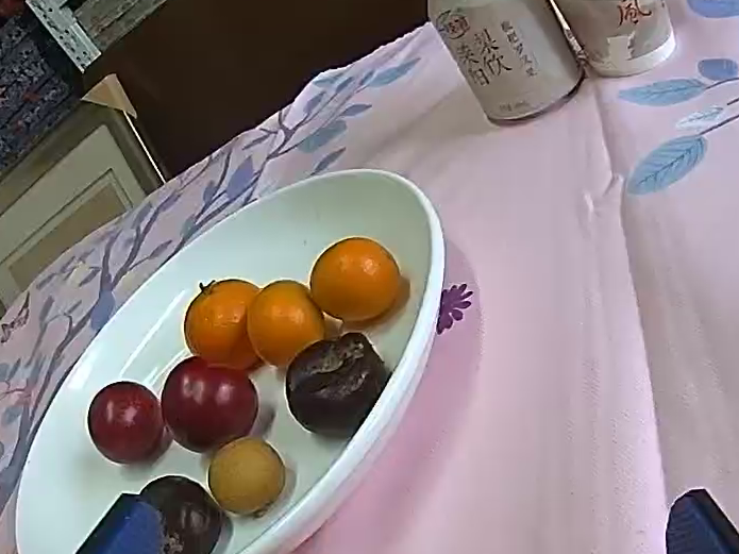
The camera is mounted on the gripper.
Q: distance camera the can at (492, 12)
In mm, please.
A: Around 314 millimetres
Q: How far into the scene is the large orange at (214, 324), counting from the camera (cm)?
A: Around 29 centimetres
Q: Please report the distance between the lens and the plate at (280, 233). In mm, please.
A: Around 375 millimetres
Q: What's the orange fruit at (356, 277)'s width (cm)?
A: Around 4 centimetres
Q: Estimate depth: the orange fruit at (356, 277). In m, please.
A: Around 0.27 metres
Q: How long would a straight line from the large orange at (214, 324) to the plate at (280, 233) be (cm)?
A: Around 10 centimetres
